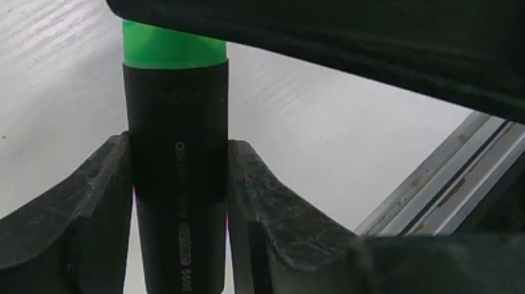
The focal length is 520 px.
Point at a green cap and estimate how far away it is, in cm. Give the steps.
Position in the image: (151, 48)
Edge pixels: (123, 45), (224, 45)
Apparent span = 224 − 123 = 101 px
Physical span ≈ 2.5 cm
Depth = focal length × physical span ÷ apparent span = 520 × 2.5 ÷ 101 = 12.9 cm
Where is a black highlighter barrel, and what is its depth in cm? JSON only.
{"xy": [175, 105], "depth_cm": 13.2}
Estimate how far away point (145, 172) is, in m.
0.140
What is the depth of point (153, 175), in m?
0.139
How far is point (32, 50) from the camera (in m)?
0.242
